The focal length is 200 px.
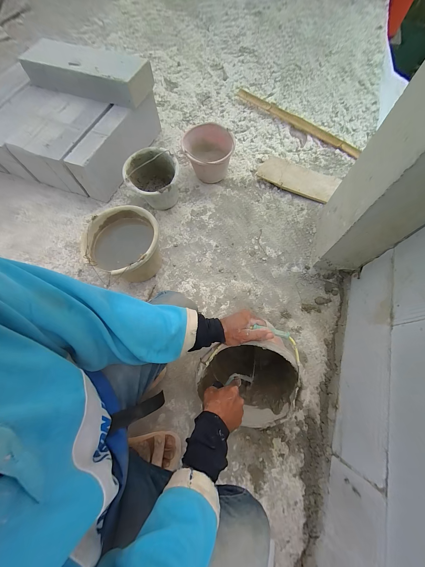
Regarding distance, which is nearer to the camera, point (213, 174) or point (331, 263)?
point (331, 263)

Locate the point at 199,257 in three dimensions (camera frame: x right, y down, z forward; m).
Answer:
(-0.056, -0.112, 0.864)

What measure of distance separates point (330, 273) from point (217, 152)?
0.81 meters

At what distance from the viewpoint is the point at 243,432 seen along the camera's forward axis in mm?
619

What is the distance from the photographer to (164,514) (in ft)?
0.90

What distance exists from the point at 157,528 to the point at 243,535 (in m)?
0.18

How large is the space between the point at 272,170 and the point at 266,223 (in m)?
0.31

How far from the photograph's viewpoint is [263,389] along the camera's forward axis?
1.959 feet

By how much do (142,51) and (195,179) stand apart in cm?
146.6

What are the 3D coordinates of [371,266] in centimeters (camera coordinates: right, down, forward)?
(53.3, -5.7, 66.7)

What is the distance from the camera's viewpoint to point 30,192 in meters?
1.01

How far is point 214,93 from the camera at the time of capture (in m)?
1.30

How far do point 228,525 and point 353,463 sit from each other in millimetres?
347

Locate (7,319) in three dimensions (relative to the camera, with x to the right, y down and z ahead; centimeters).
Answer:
(-21.1, 3.7, 20.4)

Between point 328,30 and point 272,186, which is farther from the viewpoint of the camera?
point 328,30

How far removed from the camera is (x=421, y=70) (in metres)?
0.48

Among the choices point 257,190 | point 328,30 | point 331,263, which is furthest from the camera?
point 328,30

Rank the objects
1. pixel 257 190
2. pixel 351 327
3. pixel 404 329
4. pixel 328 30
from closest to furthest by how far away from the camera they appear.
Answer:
pixel 404 329 → pixel 351 327 → pixel 257 190 → pixel 328 30

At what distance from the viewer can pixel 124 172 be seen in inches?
32.22

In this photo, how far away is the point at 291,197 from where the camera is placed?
0.96 meters

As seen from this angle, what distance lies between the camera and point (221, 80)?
4.632ft

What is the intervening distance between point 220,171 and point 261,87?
0.97 m

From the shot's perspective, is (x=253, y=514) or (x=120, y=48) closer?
(x=253, y=514)
